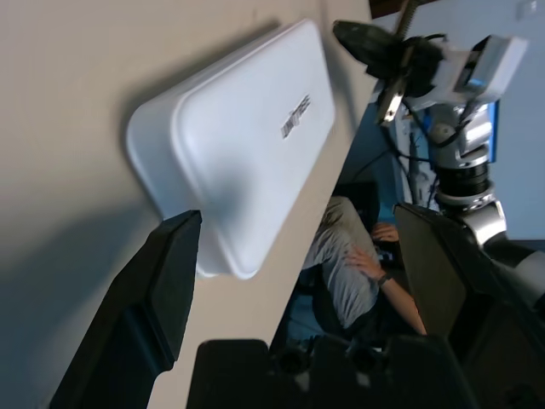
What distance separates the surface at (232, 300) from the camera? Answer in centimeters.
18.6 cm
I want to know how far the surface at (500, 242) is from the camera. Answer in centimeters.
47.5 cm
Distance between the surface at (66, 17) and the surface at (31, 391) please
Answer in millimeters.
116 mm
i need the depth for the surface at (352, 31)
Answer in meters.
0.378 m
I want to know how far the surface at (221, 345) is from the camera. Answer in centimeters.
6.5 cm
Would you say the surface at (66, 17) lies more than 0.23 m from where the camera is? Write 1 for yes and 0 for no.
0
